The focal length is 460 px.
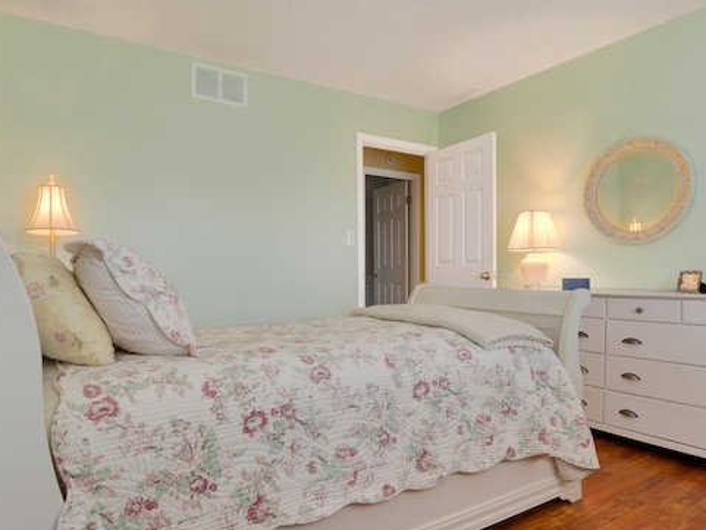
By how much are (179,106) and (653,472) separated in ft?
11.7

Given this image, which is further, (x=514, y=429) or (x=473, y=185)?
(x=473, y=185)

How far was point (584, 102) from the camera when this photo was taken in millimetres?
3331

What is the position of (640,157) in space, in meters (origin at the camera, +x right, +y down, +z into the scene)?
(1.85, -0.69, 3.02)

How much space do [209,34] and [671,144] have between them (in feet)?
9.71

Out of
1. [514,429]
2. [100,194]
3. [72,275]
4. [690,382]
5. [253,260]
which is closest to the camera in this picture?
[72,275]

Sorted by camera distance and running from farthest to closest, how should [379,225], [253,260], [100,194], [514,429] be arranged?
[379,225] → [253,260] → [100,194] → [514,429]

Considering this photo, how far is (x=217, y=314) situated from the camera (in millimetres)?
3294

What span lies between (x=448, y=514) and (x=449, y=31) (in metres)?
2.75

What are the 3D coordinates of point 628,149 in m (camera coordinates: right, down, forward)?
(1.78, -0.75, 3.04)

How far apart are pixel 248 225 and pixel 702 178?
2.92 meters

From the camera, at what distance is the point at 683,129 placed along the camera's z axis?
2826mm

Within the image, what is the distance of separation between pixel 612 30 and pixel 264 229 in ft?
8.79

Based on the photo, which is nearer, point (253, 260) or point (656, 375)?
point (656, 375)

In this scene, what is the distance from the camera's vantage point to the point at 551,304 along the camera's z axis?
2.03 metres

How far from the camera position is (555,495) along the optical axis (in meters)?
1.91

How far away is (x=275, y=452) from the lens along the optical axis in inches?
48.9

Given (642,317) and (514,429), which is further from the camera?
(642,317)

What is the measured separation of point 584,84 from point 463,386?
2.72 metres

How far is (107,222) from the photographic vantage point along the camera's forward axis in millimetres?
2965

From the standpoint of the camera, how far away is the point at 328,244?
3839 mm

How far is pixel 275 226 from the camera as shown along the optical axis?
3.58m

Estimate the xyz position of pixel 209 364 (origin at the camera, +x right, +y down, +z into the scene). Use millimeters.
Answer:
(-401, 278, 1262)
